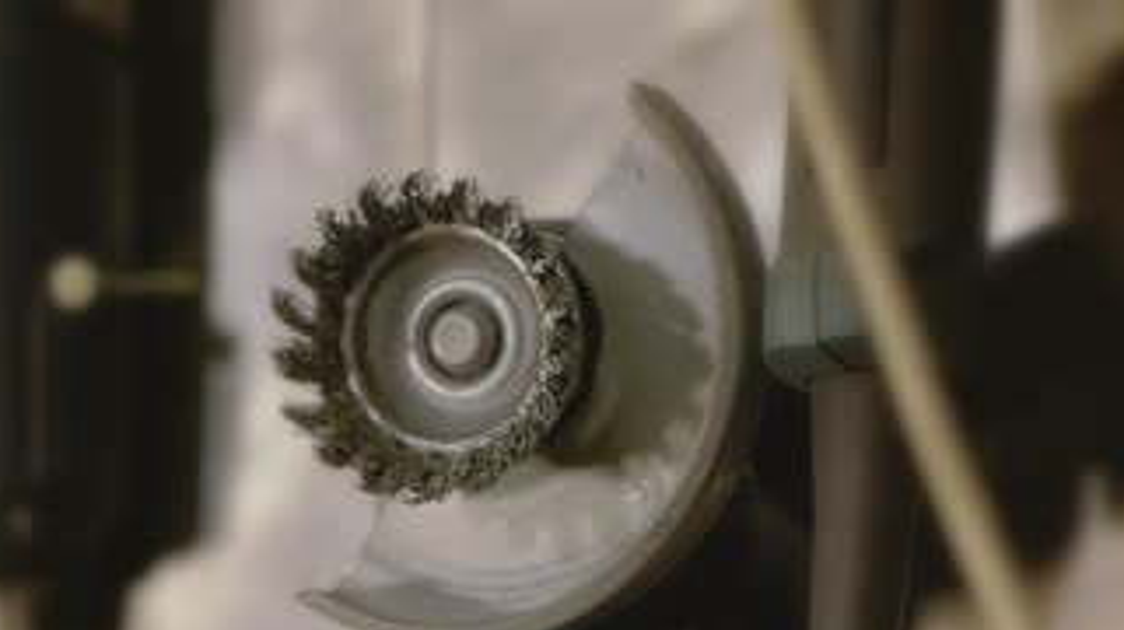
What is the direct line distance between the wire wheel brush at x=432, y=337 and the point at x=1097, y=589? [m]

~0.171 m.

I want the one farther from the camera, the point at x=1097, y=589 or the point at x=481, y=110.

The point at x=481, y=110.

If I'm looking through this camera, how far away is the wire wheel brush? [m]

~0.600 m.

How far from the camera would you say the point at x=744, y=376 is? [m]

~0.585 m.

